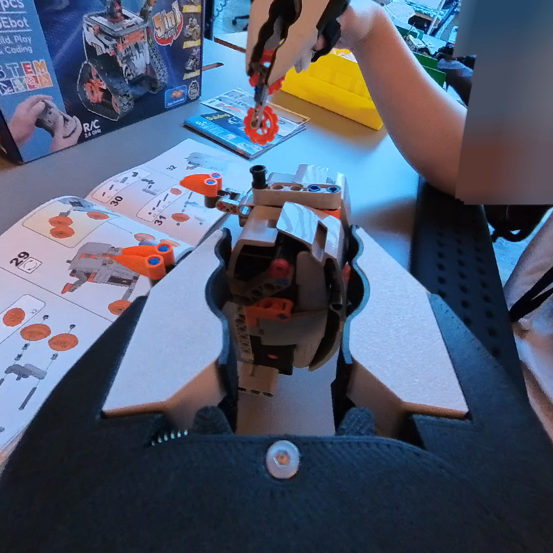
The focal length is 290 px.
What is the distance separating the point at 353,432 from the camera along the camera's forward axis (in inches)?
2.30

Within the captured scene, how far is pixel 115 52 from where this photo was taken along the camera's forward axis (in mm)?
334

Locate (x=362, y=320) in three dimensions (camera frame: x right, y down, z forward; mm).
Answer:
(25, 12, 82)

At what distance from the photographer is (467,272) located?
0.31 meters

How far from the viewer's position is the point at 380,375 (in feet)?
0.22

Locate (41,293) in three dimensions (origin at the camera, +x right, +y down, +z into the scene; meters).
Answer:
(-0.168, 0.011, 0.223)

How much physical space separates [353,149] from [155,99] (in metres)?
0.34

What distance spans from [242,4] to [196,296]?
6.13m

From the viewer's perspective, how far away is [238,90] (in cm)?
58.0

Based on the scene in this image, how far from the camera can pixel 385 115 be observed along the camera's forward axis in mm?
381

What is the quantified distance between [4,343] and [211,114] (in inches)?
16.48

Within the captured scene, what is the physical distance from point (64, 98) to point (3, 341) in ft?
0.86

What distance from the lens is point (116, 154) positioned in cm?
35.7

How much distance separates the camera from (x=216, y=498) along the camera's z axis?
49 millimetres

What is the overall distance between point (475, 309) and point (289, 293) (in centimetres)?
24.5

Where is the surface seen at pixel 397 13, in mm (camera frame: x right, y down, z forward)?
(632, -1364, 1381)

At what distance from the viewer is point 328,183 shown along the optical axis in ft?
0.46

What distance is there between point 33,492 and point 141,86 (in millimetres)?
466
